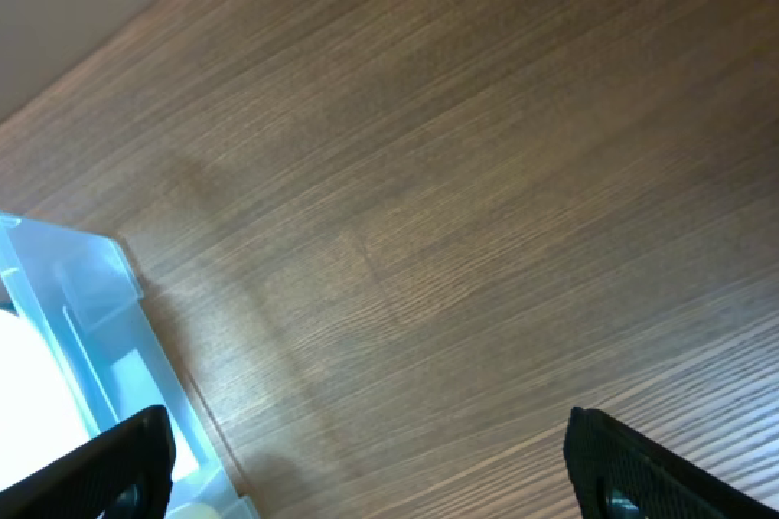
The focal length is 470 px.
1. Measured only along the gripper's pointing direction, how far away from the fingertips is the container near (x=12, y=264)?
approximately 8.1 in
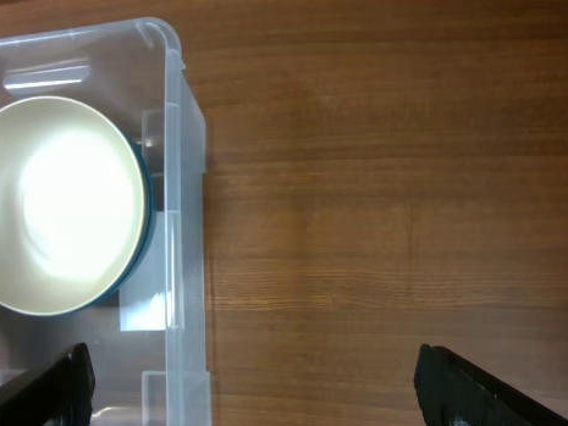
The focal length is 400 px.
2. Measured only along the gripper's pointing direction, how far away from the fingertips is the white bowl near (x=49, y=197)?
approximately 11.9 in
